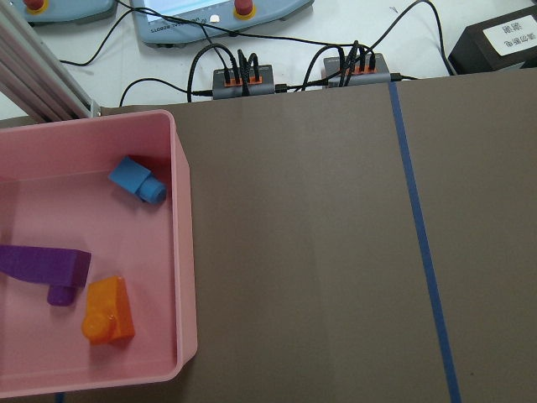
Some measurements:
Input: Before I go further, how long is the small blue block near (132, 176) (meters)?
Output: 0.063
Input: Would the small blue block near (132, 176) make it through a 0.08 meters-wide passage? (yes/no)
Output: Yes
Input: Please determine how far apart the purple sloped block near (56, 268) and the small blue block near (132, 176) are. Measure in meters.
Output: 0.121
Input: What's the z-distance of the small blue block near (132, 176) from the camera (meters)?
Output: 0.428
